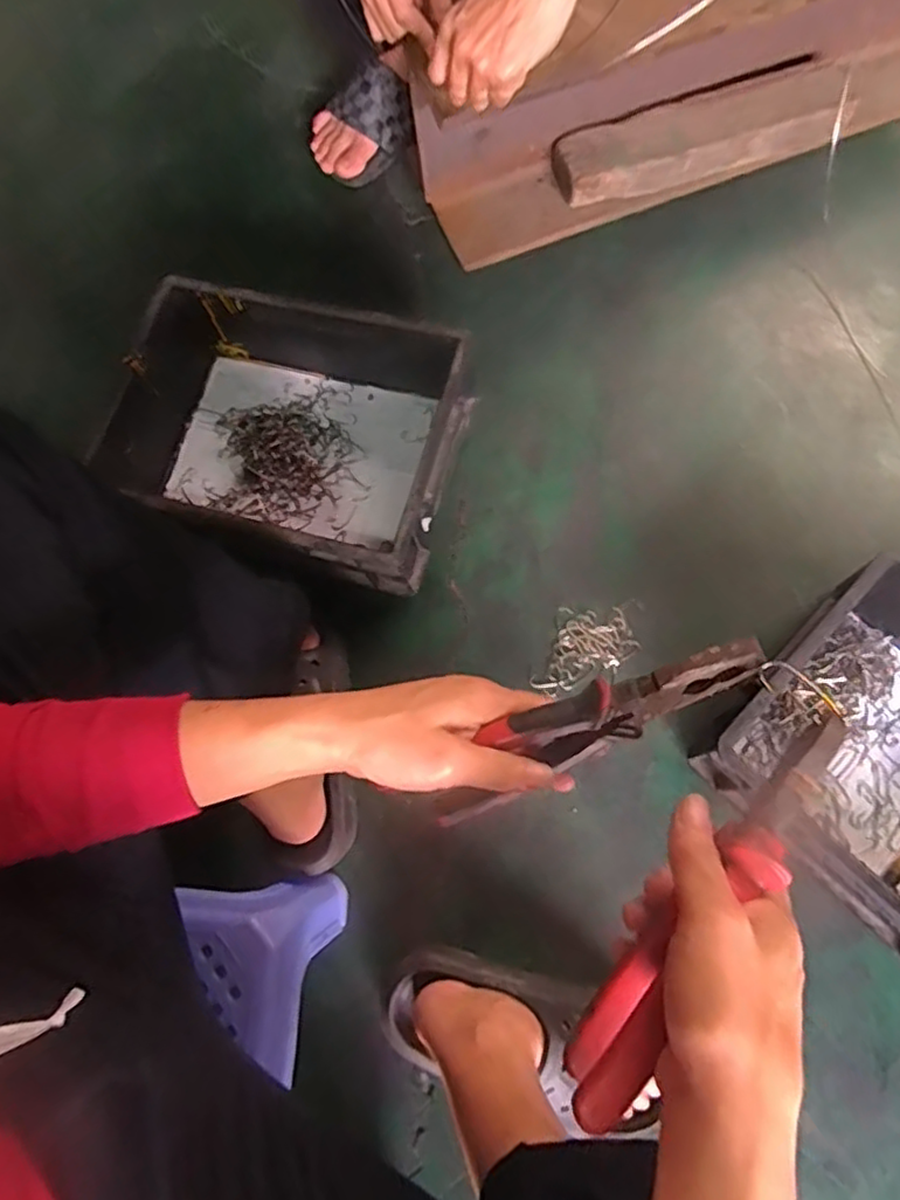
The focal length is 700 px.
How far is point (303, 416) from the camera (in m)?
0.638
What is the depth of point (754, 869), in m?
0.271
